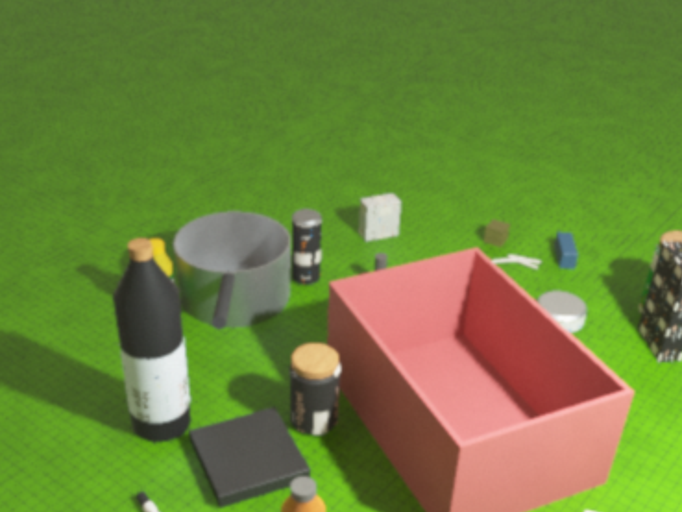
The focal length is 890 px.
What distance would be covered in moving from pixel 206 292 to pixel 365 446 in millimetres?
394

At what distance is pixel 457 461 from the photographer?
106.0cm

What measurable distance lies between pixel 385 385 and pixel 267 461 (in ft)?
0.642

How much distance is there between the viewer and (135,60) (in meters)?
2.564

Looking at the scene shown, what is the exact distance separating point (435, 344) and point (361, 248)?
1.072 ft

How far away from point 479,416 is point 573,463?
197 mm

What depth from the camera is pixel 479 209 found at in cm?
188.7

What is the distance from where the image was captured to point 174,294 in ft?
3.851

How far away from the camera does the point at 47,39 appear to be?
2684 mm

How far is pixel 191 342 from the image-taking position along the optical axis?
1471 millimetres

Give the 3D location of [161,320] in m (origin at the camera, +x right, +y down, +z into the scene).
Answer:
(-0.237, 0.086, 1.161)

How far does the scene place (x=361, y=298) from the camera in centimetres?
136.8

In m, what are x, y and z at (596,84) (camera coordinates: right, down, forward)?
(0.702, -0.468, 2.506)

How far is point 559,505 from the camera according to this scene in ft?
3.916
